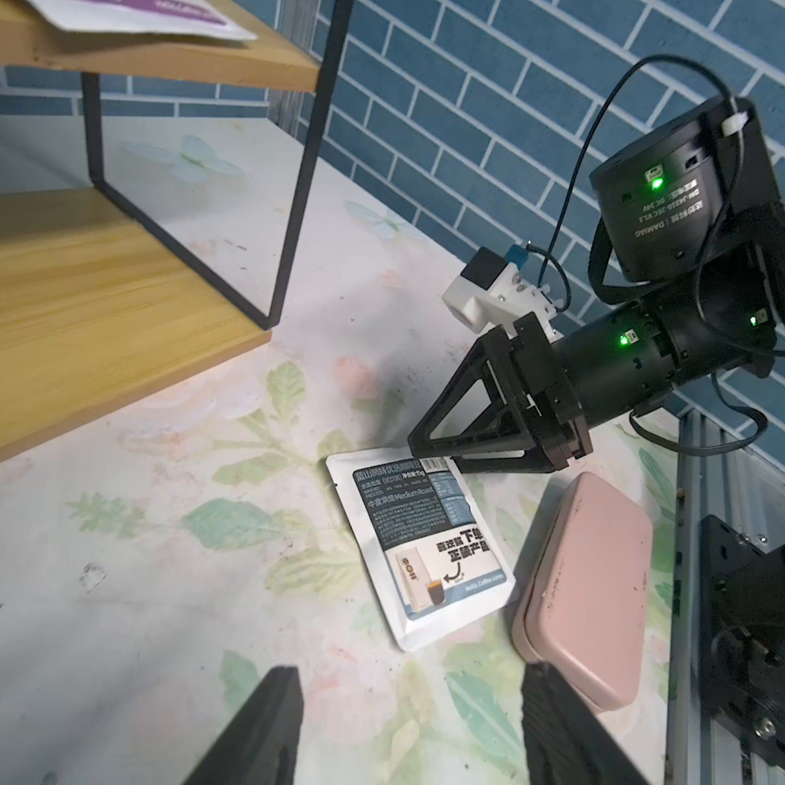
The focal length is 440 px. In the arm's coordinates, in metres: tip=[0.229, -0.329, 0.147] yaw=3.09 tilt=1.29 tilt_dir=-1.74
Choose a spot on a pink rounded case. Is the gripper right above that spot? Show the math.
Pink rounded case: pixel (578, 625)
Going straight down, the gripper lands at: (283, 780)
Offset right in the image ≈ 0.151 m
Offset up in the image ≈ 0.073 m
Image right, in the arm's axes = (cos(yaw), sin(yaw)) = (cos(3.09), sin(3.09)) = (-0.999, 0.052)
Image up, in the arm's axes = (-sin(yaw), cos(yaw)) = (-0.052, -0.999)
Move = offset right × image right + offset up × image up = 0.151 × (-0.999, 0.052) + 0.073 × (-0.052, -0.999) = (-0.155, -0.065) m
Goal = tip + move = (0.229, -0.329) + (-0.155, -0.065) = (0.074, -0.394) m
Distance to move = √((-0.155)² + (-0.065)²) = 0.168 m
Lined up (within 0.02 m)? 0.168 ≥ 0.02, so no
